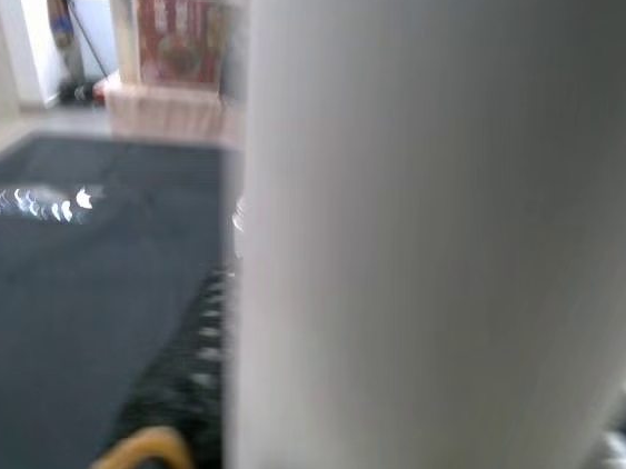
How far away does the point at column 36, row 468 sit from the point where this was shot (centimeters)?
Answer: About 20.5 cm.
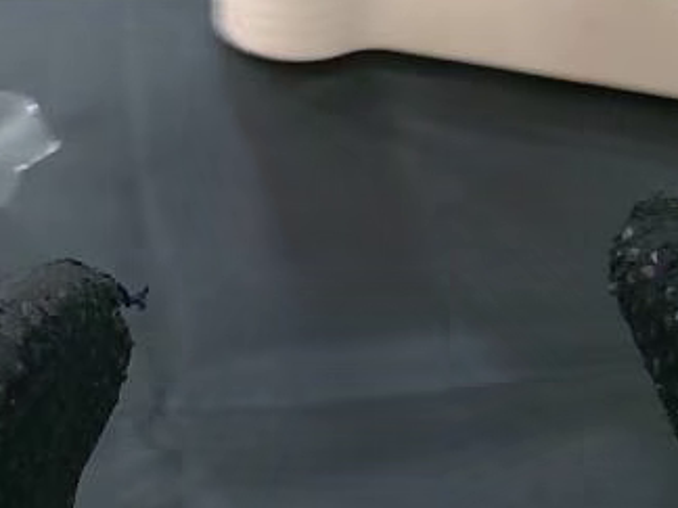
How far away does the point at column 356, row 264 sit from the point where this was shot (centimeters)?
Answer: About 22.4 cm.
